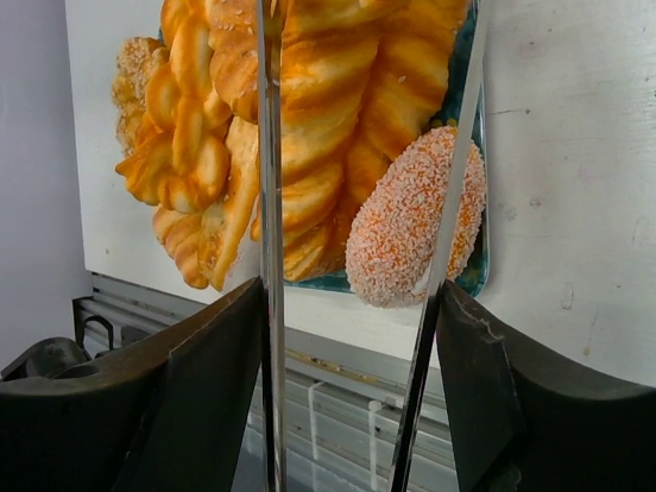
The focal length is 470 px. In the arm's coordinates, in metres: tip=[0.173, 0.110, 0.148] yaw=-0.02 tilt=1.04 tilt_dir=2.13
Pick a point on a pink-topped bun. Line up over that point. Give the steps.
Pink-topped bun: at (390, 244)
Spot straight below the gripper: (535, 253)
Error right in the picture ≈ -0.047 m
Error up in the picture ≈ 0.006 m
Picture right, in the arm's axes = (cos(yaw), sin(yaw)) = (cos(-0.02), sin(-0.02)) = (1.000, -0.020)
Picture up, in the arm's axes = (-sin(yaw), cos(yaw)) = (0.020, 1.000)
Move = error right × picture right + error up × picture up = -0.047 × (1.000, -0.020) + 0.006 × (0.020, 1.000) = (-0.047, 0.007) m
Target = tip + move = (0.173, 0.110) + (-0.047, 0.007) = (0.126, 0.117) m
Length of the move = √((-0.047)² + 0.007²) = 0.048 m
Lined up before the move (within 0.02 m)? 0.048 ≥ 0.02, so no
